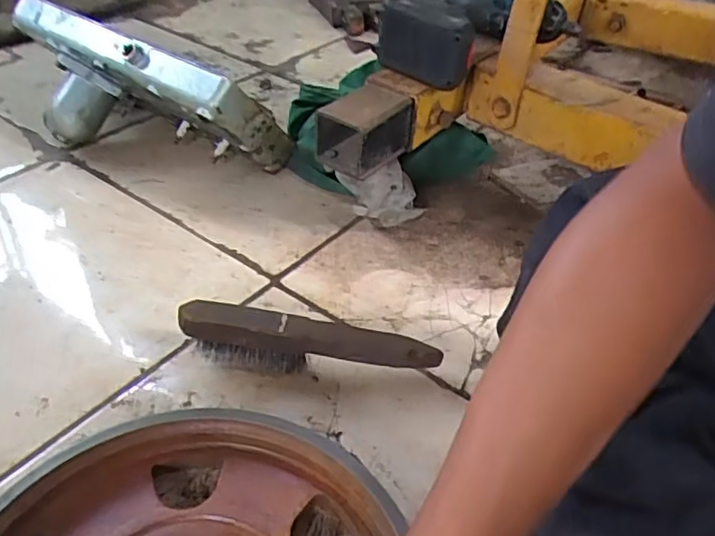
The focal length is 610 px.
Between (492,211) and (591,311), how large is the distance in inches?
20.39

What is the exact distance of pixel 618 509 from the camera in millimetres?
340

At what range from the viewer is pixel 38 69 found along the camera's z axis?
982 millimetres

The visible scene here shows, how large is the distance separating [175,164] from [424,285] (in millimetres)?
378

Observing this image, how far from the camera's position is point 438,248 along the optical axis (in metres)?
0.73

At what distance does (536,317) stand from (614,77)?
97.6 cm

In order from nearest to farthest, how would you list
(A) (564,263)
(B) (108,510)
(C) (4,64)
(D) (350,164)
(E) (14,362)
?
(A) (564,263)
(B) (108,510)
(E) (14,362)
(D) (350,164)
(C) (4,64)

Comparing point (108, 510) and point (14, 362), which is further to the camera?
point (14, 362)

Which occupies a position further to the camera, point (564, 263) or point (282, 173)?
point (282, 173)

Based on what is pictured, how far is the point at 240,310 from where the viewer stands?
0.56 m

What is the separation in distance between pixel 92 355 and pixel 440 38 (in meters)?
0.46

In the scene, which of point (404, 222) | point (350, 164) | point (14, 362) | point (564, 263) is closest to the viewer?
point (564, 263)

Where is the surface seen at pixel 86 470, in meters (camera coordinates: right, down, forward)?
(-0.197, 0.147, 0.444)

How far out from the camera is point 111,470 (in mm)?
452

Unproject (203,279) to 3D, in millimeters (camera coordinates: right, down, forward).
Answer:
(-169, 12, 668)

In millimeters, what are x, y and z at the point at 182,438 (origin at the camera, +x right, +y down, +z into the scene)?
(-134, 131, 469)

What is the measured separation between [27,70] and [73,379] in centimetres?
65.6

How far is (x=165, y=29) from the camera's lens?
114.0 centimetres

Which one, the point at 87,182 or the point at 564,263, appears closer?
the point at 564,263

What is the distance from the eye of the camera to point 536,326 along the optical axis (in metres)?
0.30

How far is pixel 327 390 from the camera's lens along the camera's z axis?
567mm

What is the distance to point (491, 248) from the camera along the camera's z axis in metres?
0.74

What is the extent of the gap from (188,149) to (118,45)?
0.16 metres
